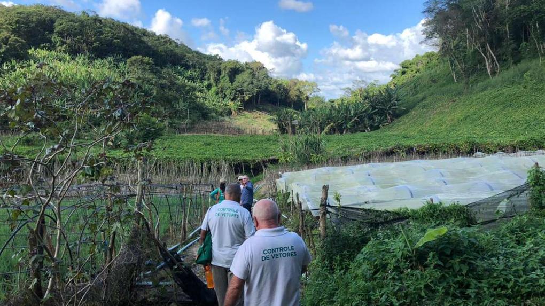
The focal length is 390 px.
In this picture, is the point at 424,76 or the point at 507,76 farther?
the point at 424,76

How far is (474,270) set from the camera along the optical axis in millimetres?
3203

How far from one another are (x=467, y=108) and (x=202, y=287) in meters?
28.5

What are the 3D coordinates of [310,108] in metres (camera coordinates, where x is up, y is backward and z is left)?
(4.78, -42.41, -4.12)

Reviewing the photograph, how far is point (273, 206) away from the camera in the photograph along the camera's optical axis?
227cm

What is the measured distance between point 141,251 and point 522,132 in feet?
70.8

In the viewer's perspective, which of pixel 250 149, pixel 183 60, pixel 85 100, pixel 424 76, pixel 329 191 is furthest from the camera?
pixel 183 60

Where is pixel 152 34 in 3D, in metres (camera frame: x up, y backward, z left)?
(16.98, -56.59, 17.32)

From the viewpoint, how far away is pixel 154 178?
13016 millimetres

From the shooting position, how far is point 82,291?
10.9ft

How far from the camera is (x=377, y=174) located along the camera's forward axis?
9.60m

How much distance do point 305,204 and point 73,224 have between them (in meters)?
3.90

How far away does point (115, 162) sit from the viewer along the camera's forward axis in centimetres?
364

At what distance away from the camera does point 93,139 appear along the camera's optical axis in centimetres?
377

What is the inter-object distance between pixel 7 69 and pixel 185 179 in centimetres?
2573

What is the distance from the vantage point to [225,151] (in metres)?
19.9

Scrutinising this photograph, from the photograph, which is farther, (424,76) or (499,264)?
(424,76)

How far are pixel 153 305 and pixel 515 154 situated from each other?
1327 centimetres

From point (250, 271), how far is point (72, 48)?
47047 mm

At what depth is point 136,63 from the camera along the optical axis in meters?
36.8

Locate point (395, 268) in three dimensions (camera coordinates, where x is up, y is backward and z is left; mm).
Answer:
(-981, -3330, -1037)

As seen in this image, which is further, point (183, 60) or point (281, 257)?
point (183, 60)

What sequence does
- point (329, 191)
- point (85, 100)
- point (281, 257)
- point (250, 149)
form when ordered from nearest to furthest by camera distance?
point (281, 257) < point (85, 100) < point (329, 191) < point (250, 149)
